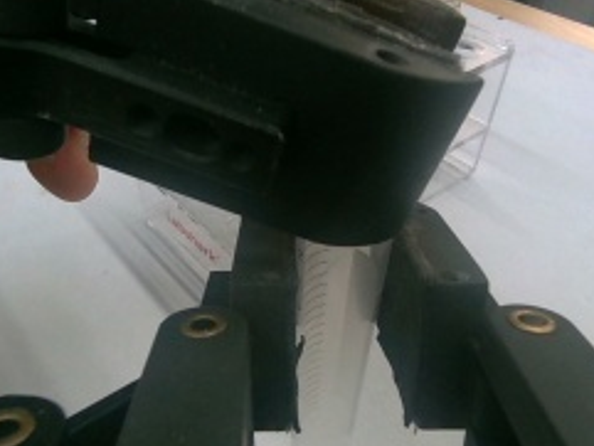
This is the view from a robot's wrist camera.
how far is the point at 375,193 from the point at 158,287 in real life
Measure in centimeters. It's about 17.1 cm.
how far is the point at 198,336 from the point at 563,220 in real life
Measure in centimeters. It's about 24.6 cm.
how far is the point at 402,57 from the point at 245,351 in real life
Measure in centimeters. It's about 4.3 cm.
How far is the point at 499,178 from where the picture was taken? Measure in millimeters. The point at 499,178 sits about 291 mm away.
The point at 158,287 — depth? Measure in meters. 0.228 m or so.
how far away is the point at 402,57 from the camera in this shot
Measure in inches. I'd say 2.8 in.
